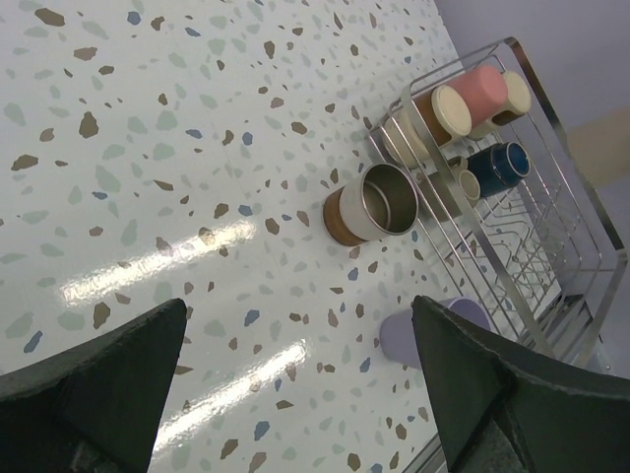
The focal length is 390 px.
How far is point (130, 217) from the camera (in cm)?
33.3
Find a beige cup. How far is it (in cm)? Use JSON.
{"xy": [355, 206], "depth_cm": 38.1}
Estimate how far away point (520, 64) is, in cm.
58.1
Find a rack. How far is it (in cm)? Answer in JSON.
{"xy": [536, 250], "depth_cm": 66.1}
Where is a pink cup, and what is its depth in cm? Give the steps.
Pixel: (482, 88)
Edge pixels: (469, 71), (495, 114)
Size in the image = sqrt((495 - 469)**2 + (114 - 71)**2) = 50 px
Actual size ~ 6.1 cm
Depth = focal length * actual size / size in the image = 390 * 6.1 / 50 = 47.6 cm
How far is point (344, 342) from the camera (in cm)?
42.1
